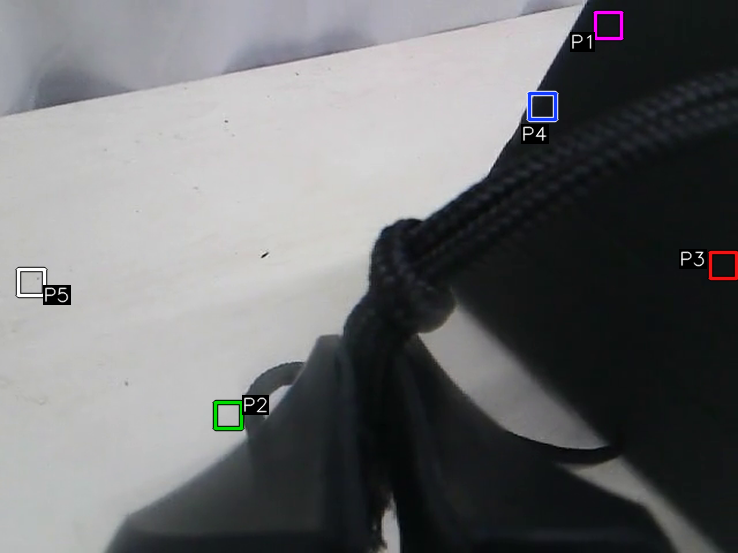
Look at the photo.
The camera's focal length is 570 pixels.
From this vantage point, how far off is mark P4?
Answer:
22.1 cm
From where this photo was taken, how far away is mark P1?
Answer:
19.0 cm
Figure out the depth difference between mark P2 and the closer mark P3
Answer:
6.4 cm
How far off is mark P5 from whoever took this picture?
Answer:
28.1 cm
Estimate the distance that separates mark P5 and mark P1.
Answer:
27.6 cm
